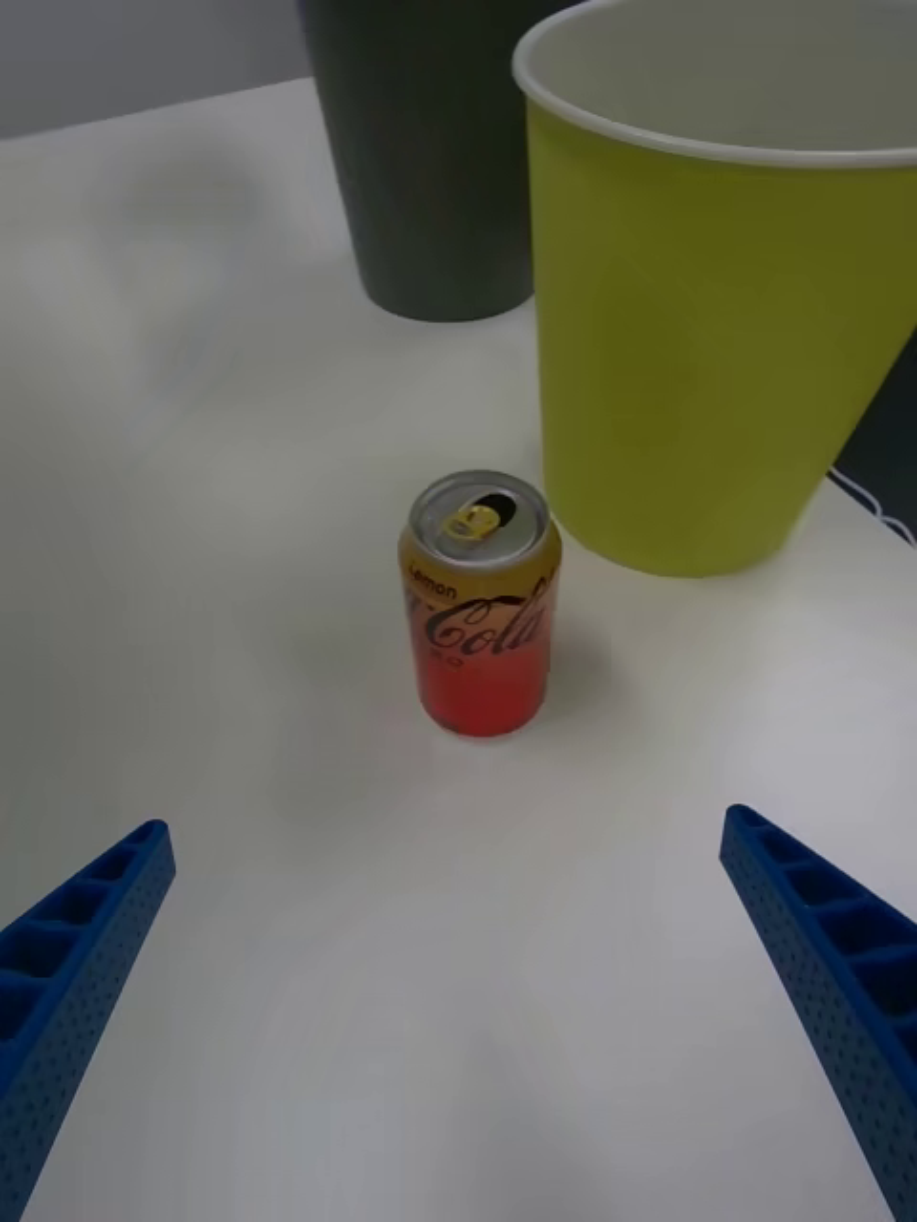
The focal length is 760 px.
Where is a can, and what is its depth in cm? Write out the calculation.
Location: (480, 602)
Endpoints: (404, 595), (552, 611)
Apparent span = √((552 - 404)² + (611 - 595)²) = 149 px
True span ≈ 6.0 cm
Distance from the camera = focal length × true span / apparent span = 760 × 6.0 / 149 = 30.6 cm
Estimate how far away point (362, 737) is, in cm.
37.3
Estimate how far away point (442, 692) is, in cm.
34.1
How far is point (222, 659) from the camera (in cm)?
40.3
